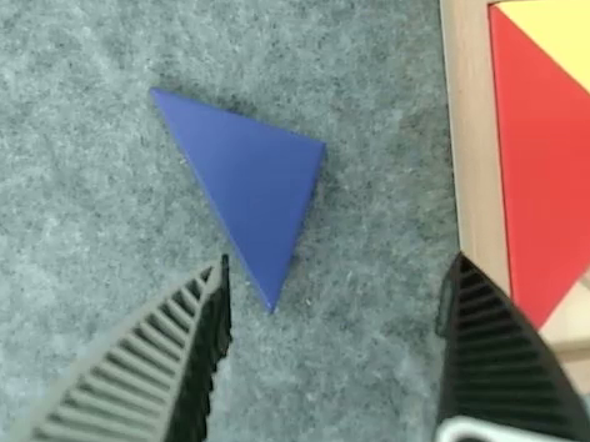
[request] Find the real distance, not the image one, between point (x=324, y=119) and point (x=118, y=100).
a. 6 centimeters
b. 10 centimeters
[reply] a
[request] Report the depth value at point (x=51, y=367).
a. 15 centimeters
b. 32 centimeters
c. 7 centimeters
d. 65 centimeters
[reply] a
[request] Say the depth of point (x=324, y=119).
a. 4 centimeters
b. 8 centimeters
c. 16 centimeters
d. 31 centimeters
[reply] c
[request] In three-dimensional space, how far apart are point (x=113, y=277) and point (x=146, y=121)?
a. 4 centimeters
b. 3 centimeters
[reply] a
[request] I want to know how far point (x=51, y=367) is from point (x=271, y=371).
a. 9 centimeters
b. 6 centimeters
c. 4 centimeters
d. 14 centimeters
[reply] b
